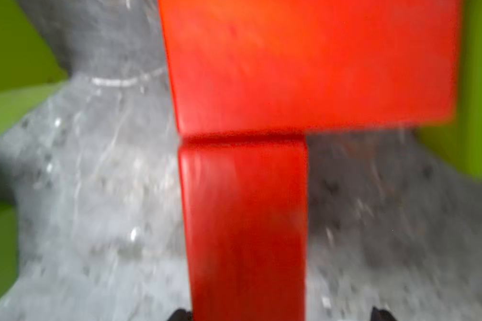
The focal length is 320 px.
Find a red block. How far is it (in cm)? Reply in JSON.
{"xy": [313, 52], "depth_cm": 6.4}
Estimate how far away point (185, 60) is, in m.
0.065
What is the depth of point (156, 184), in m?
0.104
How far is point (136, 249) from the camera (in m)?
0.110
